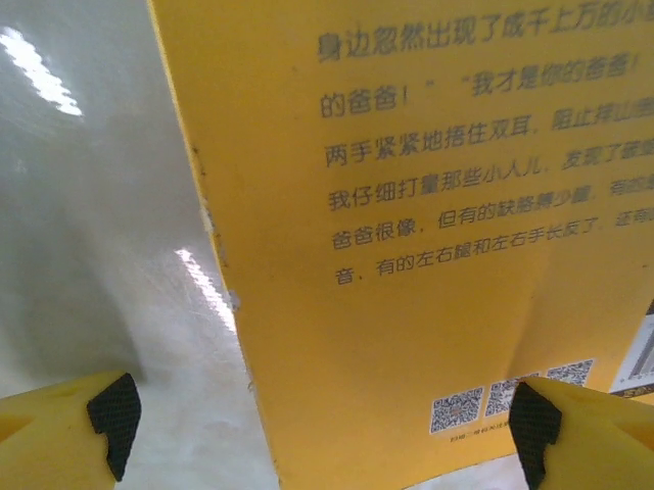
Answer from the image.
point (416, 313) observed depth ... 3.3 inches
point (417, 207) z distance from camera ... 2.8 inches
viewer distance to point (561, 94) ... 2.5 inches
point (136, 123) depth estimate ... 2.7 inches
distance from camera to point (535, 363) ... 3.9 inches
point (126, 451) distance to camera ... 3.6 inches
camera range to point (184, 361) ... 3.9 inches
